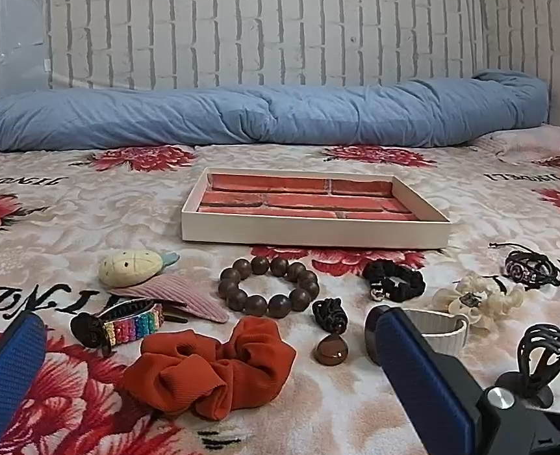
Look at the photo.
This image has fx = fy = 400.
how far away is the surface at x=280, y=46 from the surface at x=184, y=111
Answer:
Roughly 590 mm in a straight line.
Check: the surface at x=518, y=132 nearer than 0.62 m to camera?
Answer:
no
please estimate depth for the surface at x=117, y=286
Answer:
Roughly 333 mm from the viewpoint.
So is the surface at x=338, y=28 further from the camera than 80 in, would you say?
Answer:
no
